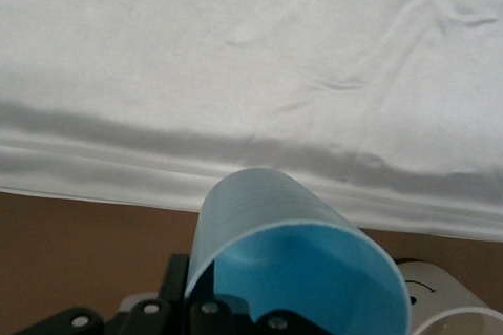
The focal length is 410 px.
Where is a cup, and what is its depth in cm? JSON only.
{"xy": [281, 249], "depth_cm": 21.8}
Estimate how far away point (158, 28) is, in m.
0.34
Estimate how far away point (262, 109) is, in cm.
34.5
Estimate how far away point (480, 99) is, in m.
0.34
